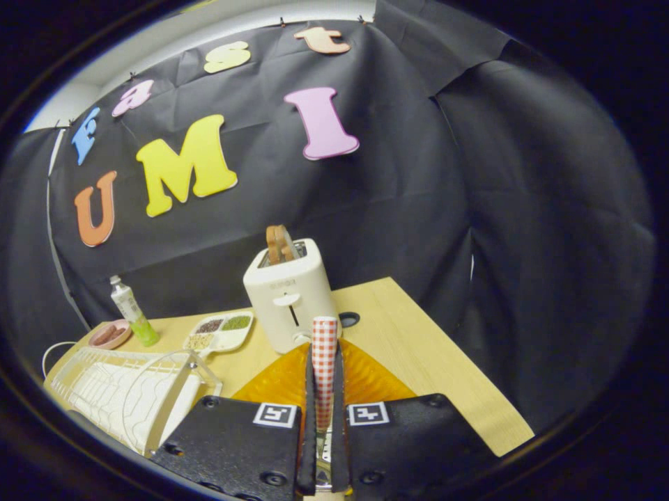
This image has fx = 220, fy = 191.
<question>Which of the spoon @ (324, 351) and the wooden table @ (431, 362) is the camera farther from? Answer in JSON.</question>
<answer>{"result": "wooden table"}</answer>
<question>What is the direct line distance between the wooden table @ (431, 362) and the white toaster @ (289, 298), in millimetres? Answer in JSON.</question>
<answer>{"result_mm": 224}</answer>
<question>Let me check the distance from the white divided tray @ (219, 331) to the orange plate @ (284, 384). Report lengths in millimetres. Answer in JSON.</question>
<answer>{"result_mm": 425}</answer>
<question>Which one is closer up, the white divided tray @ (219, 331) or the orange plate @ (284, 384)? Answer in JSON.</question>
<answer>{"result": "orange plate"}</answer>
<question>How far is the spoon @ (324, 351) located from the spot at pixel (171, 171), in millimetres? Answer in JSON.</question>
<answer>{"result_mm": 715}</answer>
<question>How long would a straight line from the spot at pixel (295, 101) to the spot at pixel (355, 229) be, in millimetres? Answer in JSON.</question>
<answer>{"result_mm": 477}</answer>
